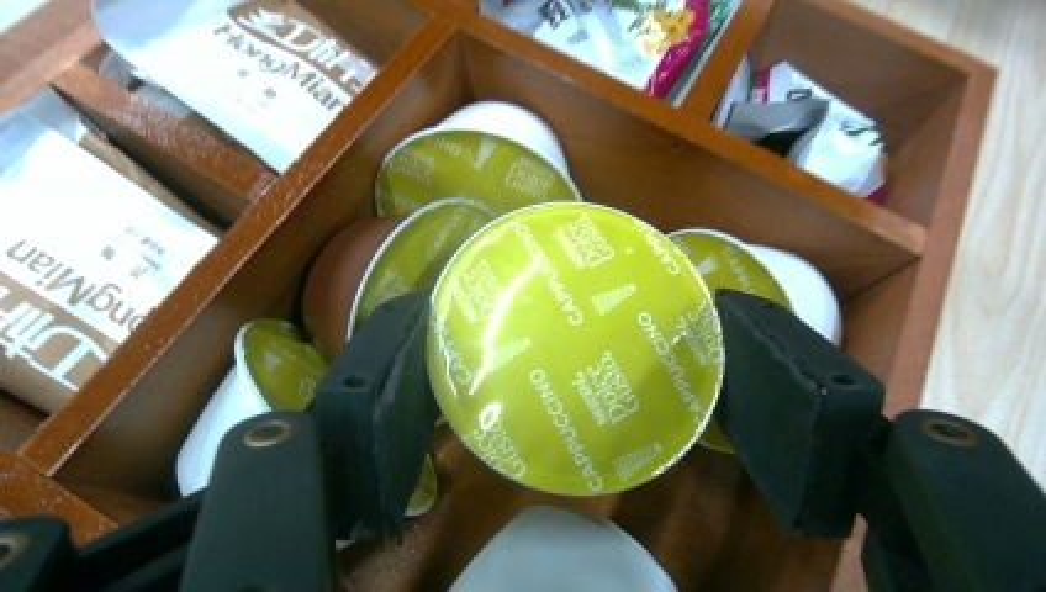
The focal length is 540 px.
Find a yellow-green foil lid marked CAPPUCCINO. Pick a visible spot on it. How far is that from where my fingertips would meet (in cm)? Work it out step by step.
Where the fingertips would meet: pixel (568, 331), depth ≈ 11.4 cm
Yellow-green foil lid marked CAPPUCCINO: pixel (447, 164), depth ≈ 12.2 cm
Forward = object depth - fingertip depth = 12.2 - 11.4 = 0.8 cm
Right of the fingertips ≈ -2.7 cm
Down from the fingertips ≈ -3.8 cm
Total distance = √(forward² + right² + down²) = √(0.8² + (-2.7)² + (-3.8)²) = 4.7 cm
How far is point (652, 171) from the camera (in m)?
0.136
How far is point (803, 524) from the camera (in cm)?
7.3
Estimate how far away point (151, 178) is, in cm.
12.2
